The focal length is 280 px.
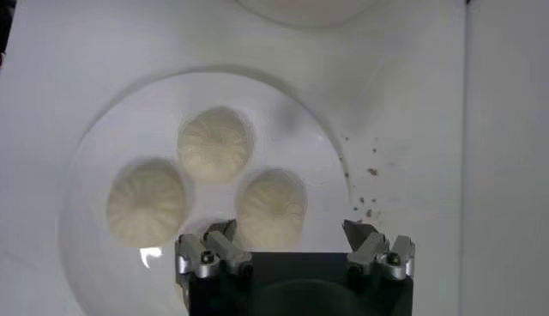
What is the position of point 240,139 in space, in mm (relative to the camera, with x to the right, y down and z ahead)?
(-45, -24, 341)

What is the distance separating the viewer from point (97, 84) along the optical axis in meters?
0.319

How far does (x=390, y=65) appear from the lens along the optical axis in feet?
1.328

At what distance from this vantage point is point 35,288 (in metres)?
0.286

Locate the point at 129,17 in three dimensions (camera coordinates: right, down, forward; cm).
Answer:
(-17.7, -16.9, 33.4)

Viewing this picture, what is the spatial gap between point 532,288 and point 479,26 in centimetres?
37.5

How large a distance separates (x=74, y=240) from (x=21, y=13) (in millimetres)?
257

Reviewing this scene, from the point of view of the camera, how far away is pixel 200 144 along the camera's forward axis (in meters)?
0.330

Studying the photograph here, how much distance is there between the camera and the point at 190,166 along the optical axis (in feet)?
1.068

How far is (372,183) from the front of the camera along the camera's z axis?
0.382 meters

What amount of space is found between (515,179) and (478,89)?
0.480 ft

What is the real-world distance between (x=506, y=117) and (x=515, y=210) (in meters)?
0.126

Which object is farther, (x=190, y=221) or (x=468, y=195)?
(x=468, y=195)

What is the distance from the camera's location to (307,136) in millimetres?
350

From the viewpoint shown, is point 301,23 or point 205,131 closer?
point 205,131

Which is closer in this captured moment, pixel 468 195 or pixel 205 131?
pixel 205 131

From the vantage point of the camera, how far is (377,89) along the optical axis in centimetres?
39.7

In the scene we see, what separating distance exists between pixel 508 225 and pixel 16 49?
0.621m

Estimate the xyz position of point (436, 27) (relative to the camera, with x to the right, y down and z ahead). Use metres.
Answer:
(0.243, -0.201, 0.427)

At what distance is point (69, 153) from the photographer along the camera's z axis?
1.003 ft

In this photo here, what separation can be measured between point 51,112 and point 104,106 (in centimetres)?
5.3
